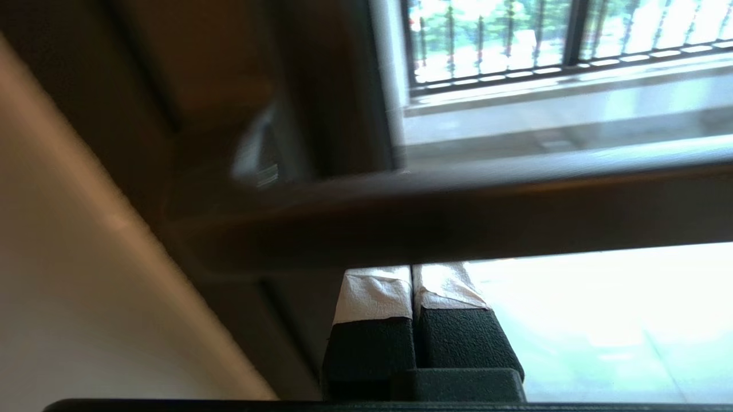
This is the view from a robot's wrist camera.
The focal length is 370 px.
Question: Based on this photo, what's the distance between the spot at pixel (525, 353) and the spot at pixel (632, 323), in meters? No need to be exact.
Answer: 0.38 meters

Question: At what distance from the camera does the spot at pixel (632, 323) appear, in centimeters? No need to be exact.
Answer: 119 centimeters

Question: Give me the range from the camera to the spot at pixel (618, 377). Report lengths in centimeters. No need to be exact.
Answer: 106 centimeters

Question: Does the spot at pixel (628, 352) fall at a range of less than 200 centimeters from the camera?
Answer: yes

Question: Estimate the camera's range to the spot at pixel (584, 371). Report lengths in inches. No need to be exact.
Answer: 43 inches

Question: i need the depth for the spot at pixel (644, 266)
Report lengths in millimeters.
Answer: 1350 millimeters

